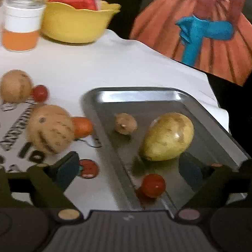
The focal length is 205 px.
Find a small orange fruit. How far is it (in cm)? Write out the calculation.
Position in the image: (83, 127)
Edge pixels: (81, 116), (84, 137)
Size in pixels = sqrt((84 - 81)**2 + (137 - 116)**2) = 21 px
True size ~ 2.3 cm
Depth = focal length * true size / size in pixels = 205 * 2.3 / 21 = 22.5 cm
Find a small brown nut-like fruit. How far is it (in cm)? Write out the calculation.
Position in the image: (126, 124)
Edge pixels: (115, 123), (137, 124)
Size in pixels = sqrt((137 - 115)**2 + (124 - 123)**2) = 22 px
True size ~ 2.8 cm
Depth = focal length * true size / size in pixels = 205 * 2.8 / 22 = 26.1 cm
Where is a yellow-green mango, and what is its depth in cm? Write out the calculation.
Position in the image: (169, 136)
Edge pixels: (157, 161), (180, 113)
Size in pixels = sqrt((180 - 157)**2 + (161 - 113)**2) = 53 px
True size ~ 6.1 cm
Depth = focal length * true size / size in pixels = 205 * 6.1 / 53 = 23.6 cm
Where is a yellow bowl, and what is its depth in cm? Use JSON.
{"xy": [77, 21], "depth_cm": 39.1}
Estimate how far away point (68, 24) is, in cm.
39.2
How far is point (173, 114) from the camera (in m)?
0.24
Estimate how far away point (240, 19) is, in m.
0.73
